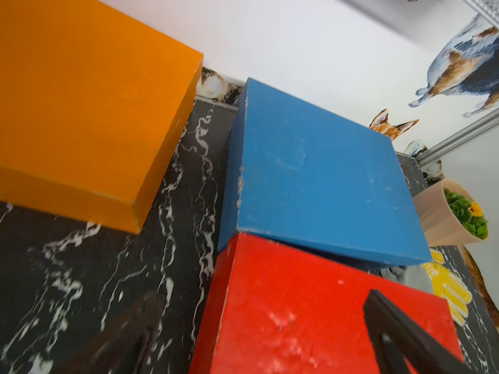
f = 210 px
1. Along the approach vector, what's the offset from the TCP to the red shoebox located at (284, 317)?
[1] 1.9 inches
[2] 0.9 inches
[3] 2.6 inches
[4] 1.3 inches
[3] 2.6 inches
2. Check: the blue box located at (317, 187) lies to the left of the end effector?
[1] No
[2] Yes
[1] No
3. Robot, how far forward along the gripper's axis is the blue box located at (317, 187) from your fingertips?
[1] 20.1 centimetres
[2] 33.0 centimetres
[1] 20.1 centimetres
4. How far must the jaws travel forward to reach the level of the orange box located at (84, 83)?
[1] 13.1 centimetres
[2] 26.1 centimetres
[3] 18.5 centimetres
[3] 18.5 centimetres
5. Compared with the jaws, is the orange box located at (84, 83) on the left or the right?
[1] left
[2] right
[1] left
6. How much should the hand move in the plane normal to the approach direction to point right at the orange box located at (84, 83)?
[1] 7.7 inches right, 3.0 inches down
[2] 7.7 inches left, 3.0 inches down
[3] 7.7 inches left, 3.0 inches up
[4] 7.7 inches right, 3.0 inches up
[3] 7.7 inches left, 3.0 inches up
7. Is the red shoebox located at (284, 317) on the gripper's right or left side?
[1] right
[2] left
[1] right
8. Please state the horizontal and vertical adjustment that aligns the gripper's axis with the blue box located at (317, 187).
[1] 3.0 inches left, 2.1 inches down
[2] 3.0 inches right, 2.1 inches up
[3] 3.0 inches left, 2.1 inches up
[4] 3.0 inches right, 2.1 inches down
[4] 3.0 inches right, 2.1 inches down
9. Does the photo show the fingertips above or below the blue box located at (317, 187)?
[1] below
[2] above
[1] below
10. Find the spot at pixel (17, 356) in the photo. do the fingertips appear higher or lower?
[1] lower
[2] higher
[2] higher
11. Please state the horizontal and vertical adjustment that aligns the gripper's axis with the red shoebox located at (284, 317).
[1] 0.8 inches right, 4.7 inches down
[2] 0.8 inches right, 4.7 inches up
[1] 0.8 inches right, 4.7 inches down
